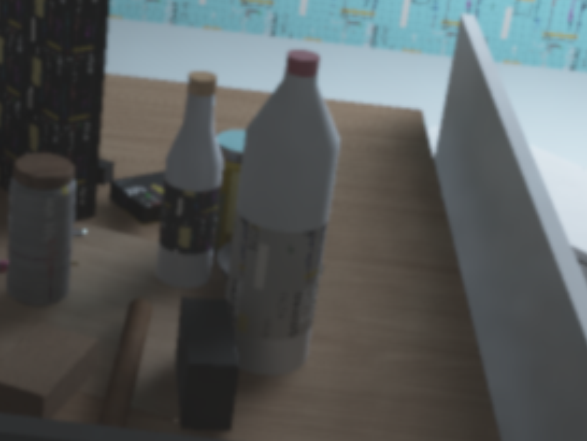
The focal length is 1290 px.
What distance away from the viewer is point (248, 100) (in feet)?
6.331

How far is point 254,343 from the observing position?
1.242 metres

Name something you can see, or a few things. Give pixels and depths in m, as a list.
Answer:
- jar (39,229): 1.268 m
- block (205,364): 1.128 m

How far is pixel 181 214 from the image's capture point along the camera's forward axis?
135.1 cm

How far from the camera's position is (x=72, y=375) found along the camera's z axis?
3.818 feet

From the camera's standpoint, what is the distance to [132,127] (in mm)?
1776
